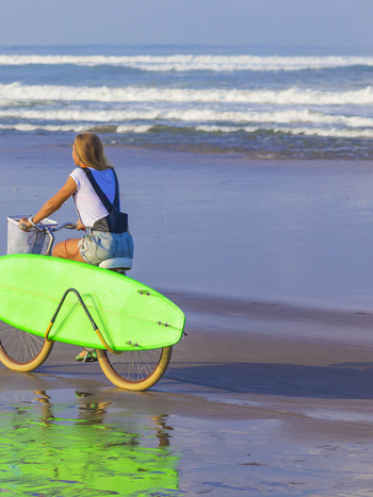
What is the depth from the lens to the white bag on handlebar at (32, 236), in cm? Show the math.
Opposite edges: (6, 224), (57, 224)
Actual size parallel to the image plane ≈ 35.9 cm
Size in the image = 57 - 6 = 51 px
Focal length ≈ 1820 px
Distance from the camera = focal length * actual size / size in the image = 1820 * 35.9 / 51 = 1281.1 cm
